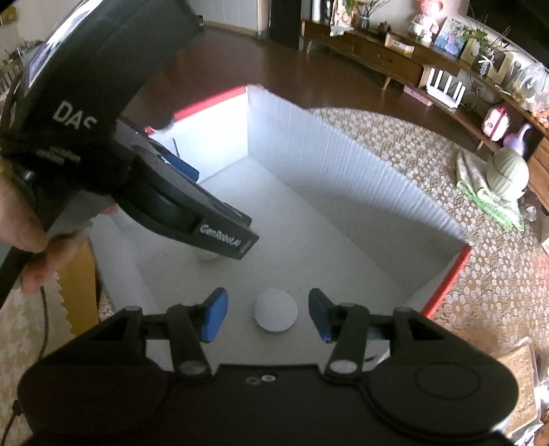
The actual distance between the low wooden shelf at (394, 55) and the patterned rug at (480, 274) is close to 168.9cm.
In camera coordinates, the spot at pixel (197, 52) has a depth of 204.3cm.
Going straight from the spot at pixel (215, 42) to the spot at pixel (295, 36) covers 97.8cm.
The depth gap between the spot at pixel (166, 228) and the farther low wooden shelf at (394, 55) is 114.3cm.
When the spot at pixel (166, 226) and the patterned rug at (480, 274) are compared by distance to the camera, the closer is the spot at pixel (166, 226).
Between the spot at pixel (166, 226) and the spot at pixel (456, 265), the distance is 17.6cm.
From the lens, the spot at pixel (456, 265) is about 13.9cm away.
